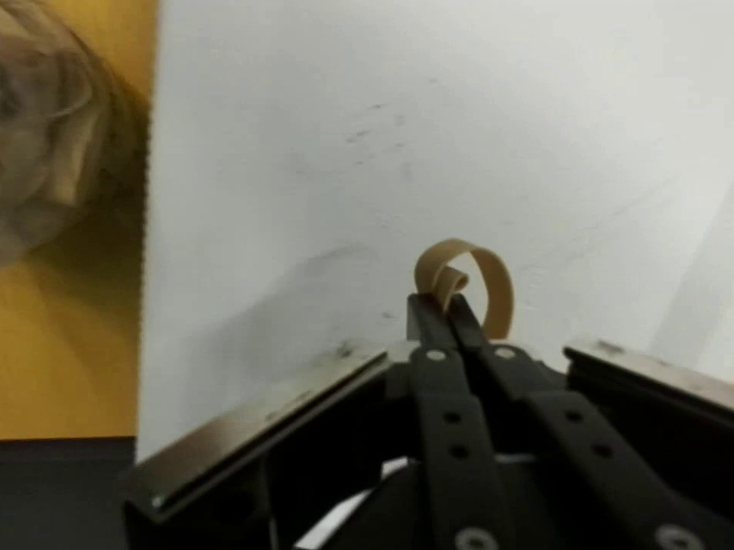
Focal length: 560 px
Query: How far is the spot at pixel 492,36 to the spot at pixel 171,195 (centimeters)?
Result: About 14.0 centimeters.
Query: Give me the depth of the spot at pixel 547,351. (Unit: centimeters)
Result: Depth: 26.3 centimeters.
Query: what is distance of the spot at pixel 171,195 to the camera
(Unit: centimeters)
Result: About 23.1 centimeters from the camera.
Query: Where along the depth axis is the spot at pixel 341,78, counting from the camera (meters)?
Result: I'd say 0.214 meters.
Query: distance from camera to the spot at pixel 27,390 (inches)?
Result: It's about 18.3 inches away.
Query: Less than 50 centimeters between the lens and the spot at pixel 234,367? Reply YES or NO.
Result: YES
